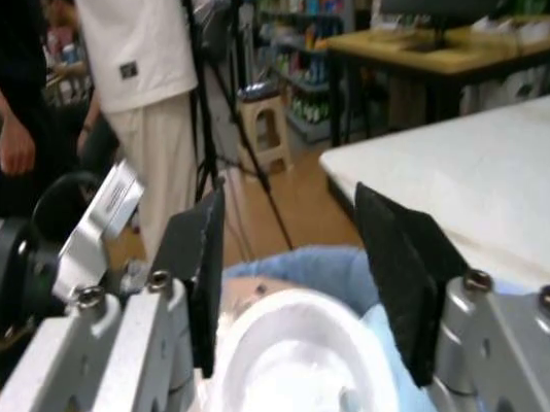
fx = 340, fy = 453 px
1. Which sits closer to the camera, the point at (277, 48) or the point at (256, 49), in this frame?
the point at (277, 48)
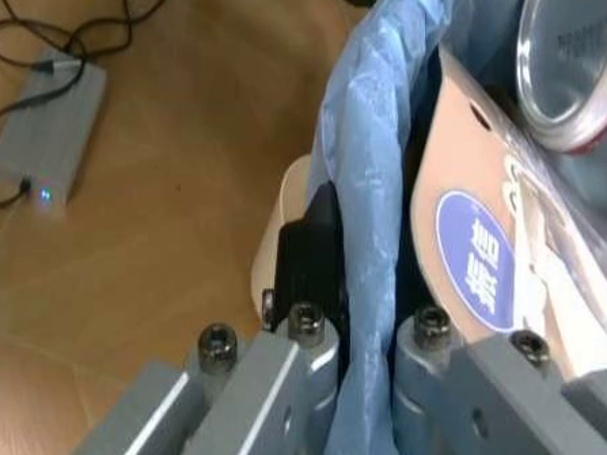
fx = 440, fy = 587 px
2. Which sits closer to the camera, the point at (181, 2) or the point at (6, 83), in this frame?
the point at (6, 83)
